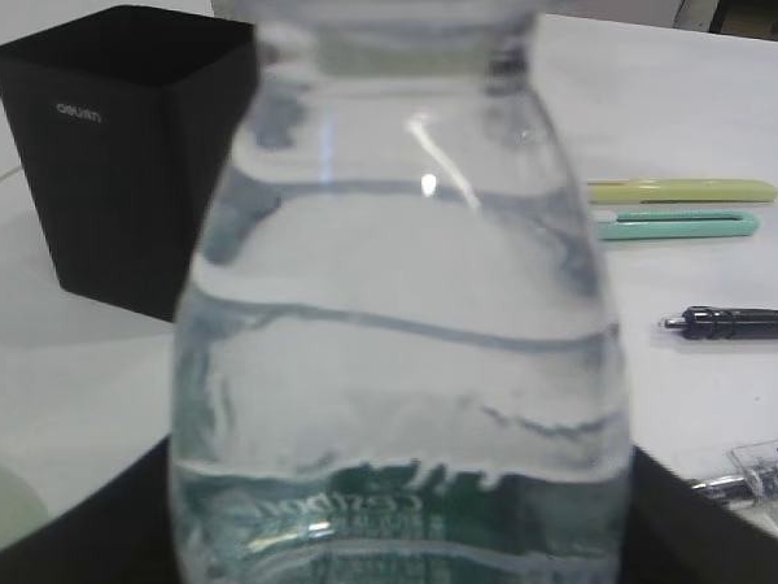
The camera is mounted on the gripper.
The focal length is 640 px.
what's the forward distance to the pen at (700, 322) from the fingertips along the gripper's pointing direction Measured along the approach axis, the fingertips are short of the pen at (700, 322) by 5.3 in.
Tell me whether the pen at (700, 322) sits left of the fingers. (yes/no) no
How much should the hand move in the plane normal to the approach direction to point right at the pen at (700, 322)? To center the pen at (700, 322) on the tool axis, the gripper moves 5.0 in to the right and 1.6 in down.
